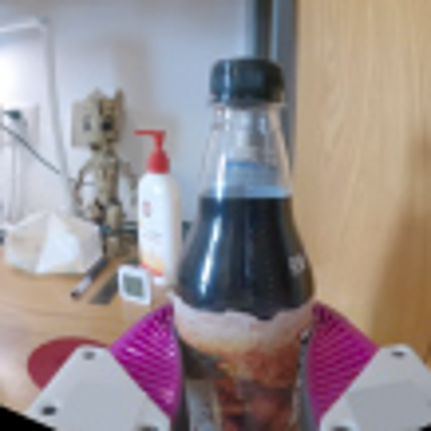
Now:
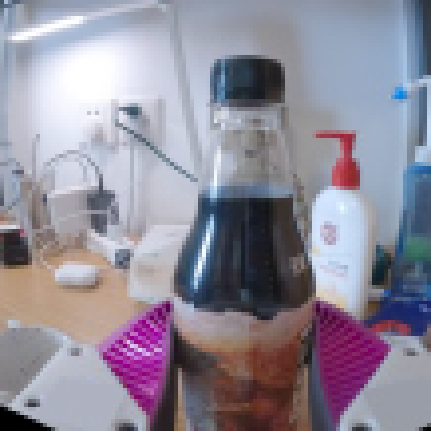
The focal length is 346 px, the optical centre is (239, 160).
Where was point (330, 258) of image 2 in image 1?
[148, 228]
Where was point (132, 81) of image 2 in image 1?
[15, 89]
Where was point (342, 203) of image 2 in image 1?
[155, 185]
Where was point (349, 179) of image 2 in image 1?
[161, 166]
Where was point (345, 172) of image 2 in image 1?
[157, 160]
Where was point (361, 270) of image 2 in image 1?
[172, 237]
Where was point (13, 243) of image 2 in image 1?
out of view
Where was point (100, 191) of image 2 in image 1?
out of view
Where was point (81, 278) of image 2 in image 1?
out of view
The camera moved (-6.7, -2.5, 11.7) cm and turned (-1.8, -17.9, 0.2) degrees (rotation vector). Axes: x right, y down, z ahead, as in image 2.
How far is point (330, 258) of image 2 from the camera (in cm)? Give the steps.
Match in image 1: (148, 228)
Lens distortion: too large to triangulate
Depth by eye ≈ 32.1 cm
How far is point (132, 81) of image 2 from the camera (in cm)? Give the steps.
Match in image 1: (15, 89)
Lens distortion: too large to triangulate
Depth by eye ≈ 59.5 cm
